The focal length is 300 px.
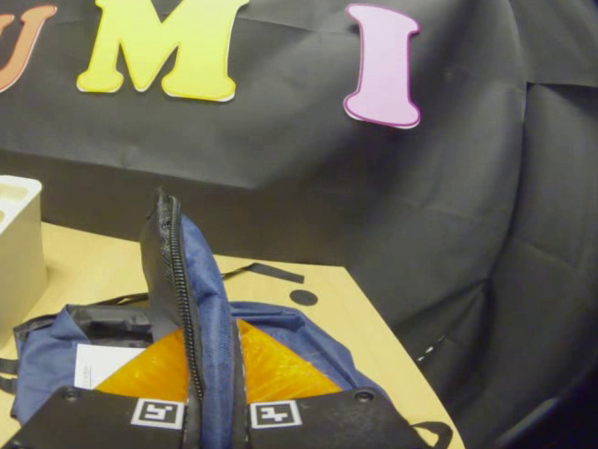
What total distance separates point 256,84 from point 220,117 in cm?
10.3

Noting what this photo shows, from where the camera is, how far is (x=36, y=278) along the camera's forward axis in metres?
0.315

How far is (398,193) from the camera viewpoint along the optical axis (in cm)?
62.6

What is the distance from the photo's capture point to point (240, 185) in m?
0.569

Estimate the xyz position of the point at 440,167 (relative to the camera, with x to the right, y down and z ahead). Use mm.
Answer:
(324, -134, 610)

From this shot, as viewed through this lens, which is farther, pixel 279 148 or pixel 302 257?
pixel 302 257

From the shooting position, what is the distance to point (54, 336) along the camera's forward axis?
9.39 inches

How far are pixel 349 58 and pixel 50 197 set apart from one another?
2.452 feet

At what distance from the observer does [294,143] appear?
557 mm

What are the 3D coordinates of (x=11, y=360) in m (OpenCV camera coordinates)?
(-0.307, 0.192, 0.187)

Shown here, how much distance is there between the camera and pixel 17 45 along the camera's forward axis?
1.195ft

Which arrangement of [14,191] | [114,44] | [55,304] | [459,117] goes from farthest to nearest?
[459,117] → [114,44] → [55,304] → [14,191]

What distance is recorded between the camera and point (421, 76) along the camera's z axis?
52.7cm

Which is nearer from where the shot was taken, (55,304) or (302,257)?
(55,304)

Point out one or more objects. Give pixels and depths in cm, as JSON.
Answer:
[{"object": "black strap", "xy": [266, 271], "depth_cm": 62.7}, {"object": "dark blue fabric schoolbag", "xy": [44, 357], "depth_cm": 20.7}]

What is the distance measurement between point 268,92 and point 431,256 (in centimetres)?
54.9

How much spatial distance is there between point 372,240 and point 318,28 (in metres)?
0.522

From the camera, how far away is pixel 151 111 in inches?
19.90
